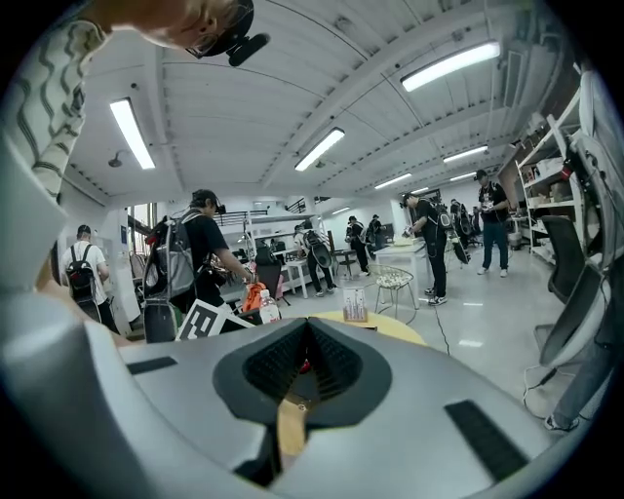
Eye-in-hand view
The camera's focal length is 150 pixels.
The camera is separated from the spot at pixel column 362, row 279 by 344cm.
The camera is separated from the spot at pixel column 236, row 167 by 268cm.
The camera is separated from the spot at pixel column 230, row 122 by 153cm.
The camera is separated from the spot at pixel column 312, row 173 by 380cm.
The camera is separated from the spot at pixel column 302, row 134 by 200cm.
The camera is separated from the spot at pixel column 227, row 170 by 268cm.
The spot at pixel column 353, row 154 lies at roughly 308cm from the camera.
